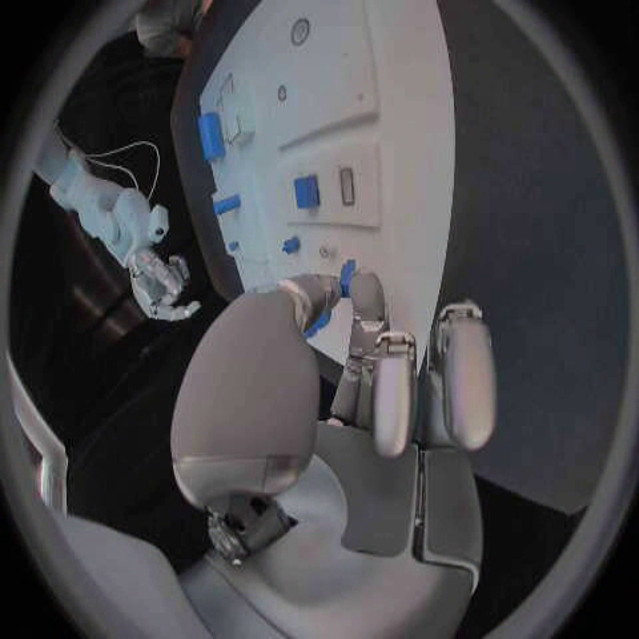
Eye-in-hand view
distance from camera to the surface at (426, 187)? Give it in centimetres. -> 9.6
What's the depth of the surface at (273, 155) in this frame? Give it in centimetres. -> 16.2
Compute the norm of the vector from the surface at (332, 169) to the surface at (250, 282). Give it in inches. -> 10.4
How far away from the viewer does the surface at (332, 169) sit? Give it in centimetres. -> 12.8
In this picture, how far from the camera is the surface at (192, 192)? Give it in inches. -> 15.3
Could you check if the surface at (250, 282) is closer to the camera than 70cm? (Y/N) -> Y.
